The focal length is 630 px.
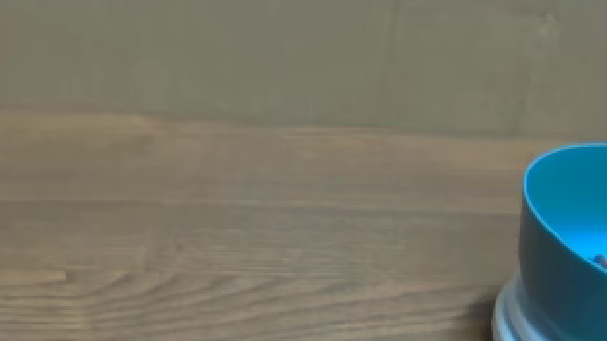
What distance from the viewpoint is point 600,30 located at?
621 mm

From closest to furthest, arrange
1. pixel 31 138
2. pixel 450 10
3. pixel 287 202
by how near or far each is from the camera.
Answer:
pixel 287 202
pixel 31 138
pixel 450 10

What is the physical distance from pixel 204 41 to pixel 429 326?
0.34 m

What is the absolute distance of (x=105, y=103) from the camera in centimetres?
60.1

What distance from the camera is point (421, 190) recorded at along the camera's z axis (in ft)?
1.70

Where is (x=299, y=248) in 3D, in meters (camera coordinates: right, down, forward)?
(-0.003, 0.054, 0.427)

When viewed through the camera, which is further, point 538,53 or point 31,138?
point 538,53

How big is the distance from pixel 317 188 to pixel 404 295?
13.7 centimetres

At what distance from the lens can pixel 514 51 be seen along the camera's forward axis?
62.2 cm

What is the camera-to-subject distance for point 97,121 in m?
0.57

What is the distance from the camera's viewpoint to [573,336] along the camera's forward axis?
0.968 ft

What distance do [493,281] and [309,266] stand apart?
12.3cm

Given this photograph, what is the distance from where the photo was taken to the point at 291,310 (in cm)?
36.8

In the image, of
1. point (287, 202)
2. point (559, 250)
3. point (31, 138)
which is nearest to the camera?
point (559, 250)

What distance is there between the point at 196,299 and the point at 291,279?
0.204 ft

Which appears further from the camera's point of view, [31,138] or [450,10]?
[450,10]

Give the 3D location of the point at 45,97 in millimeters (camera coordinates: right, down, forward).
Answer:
(-244, -68, 592)

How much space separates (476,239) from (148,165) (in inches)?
10.33

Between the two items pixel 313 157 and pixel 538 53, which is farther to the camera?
pixel 538 53

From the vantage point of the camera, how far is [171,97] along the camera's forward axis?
605 millimetres

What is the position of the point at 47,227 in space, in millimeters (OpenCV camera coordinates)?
(-172, 39, 416)

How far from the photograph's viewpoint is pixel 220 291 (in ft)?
1.24

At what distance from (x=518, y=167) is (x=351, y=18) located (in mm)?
205
